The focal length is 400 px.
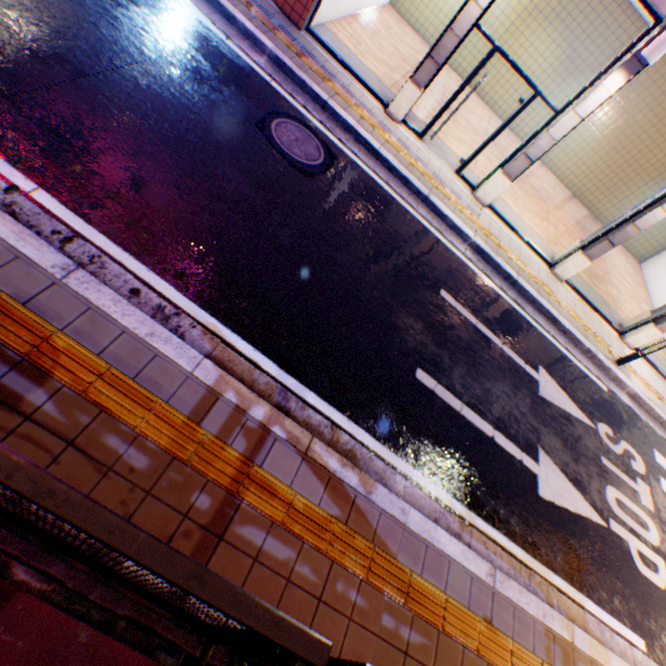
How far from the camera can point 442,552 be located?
4375 mm

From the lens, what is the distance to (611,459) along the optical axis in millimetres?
7881

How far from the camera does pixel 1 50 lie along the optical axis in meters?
4.66

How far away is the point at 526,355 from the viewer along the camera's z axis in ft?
26.2

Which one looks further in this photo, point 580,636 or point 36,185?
point 580,636

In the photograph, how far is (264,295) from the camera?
16.5 feet

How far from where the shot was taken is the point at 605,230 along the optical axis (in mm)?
9429

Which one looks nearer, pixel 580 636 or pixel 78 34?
pixel 580 636

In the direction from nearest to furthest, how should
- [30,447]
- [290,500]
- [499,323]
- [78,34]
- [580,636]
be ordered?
[30,447]
[290,500]
[580,636]
[78,34]
[499,323]

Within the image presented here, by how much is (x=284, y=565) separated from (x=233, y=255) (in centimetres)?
350

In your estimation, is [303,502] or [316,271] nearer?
[303,502]

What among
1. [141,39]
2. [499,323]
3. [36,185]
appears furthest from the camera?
[499,323]

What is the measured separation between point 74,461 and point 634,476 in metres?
9.74

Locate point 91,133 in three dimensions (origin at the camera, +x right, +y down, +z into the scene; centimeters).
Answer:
(-284, -235, 479)

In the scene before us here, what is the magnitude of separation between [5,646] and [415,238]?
24.6 feet

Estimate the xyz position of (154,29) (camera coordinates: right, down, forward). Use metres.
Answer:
(-2.81, -4.77, 6.40)

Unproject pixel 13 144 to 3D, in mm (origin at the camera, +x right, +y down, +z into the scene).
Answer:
(-3278, -1929, 4180)

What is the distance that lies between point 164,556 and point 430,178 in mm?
9255

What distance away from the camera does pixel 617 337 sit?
10.8 m

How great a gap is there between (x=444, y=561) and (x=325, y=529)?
1.54m

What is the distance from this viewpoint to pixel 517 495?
583 centimetres

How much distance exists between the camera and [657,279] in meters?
15.1

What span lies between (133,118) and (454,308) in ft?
18.8
